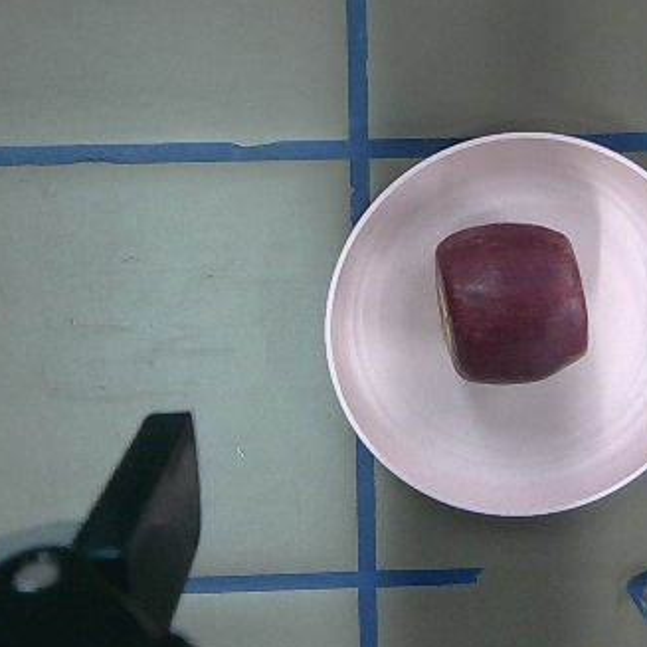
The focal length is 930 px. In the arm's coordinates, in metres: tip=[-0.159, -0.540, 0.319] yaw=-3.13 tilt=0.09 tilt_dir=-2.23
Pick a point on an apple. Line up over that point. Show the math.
Apple: pixel (511, 283)
Spot straight below the gripper: (411, 203)
Offset right in the image: about 0.042 m
Offset up in the image: about -0.028 m
Image right, in the arm's axes = (cos(yaw), sin(yaw)) = (cos(-3.13), sin(-3.13)) = (-1.000, -0.012)
Image up, in the arm's axes = (-sin(yaw), cos(yaw)) = (0.012, -1.000)
Move = offset right * image right + offset up * image up = 0.042 * (-1.000, -0.012) + (-0.028) * (0.012, -1.000) = (-0.042, 0.027) m
Target = tip + move = (-0.159, -0.540) + (-0.042, 0.027) = (-0.201, -0.513) m
Distance to move = sqrt((-0.042)^2 + 0.027^2) = 0.050 m
Lined up before the move (within 0.02 m)? 0.050 >= 0.02, so no
